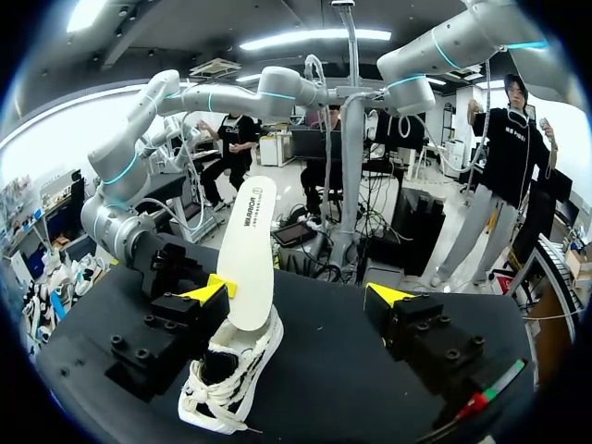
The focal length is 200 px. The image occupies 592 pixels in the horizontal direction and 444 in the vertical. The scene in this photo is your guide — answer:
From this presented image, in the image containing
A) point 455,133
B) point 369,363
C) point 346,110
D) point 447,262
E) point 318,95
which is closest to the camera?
point 369,363

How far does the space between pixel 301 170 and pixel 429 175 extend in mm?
3163

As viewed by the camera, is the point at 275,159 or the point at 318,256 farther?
the point at 275,159

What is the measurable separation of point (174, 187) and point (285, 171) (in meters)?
2.806

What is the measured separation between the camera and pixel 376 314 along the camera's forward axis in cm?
8.9

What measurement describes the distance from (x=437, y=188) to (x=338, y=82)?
151.53 inches

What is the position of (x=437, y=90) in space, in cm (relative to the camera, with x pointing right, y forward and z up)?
(427.4, 384.2, 388.2)

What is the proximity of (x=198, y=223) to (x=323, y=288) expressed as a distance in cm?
167.6

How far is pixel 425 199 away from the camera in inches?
43.61

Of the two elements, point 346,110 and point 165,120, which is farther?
point 165,120

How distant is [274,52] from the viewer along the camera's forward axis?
3.491 metres

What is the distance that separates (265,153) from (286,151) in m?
0.527

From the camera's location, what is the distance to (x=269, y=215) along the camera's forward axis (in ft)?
0.982

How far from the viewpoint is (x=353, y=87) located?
0.766m

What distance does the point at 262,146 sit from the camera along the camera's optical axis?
406.3 centimetres

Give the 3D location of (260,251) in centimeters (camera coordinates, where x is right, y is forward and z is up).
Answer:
(-5.3, 27.1, -4.8)

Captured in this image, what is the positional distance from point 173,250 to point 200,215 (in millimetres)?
1660

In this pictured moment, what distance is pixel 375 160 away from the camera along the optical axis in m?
1.291

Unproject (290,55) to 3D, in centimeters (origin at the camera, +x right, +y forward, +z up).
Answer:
(-17.7, 368.0, 409.7)

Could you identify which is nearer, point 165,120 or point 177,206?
point 165,120

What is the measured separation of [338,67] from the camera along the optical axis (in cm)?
420.2

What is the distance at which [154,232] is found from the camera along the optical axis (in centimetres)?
28.9

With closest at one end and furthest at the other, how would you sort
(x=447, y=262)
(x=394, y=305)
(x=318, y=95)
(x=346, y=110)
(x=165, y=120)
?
(x=394, y=305) < (x=318, y=95) < (x=346, y=110) < (x=165, y=120) < (x=447, y=262)
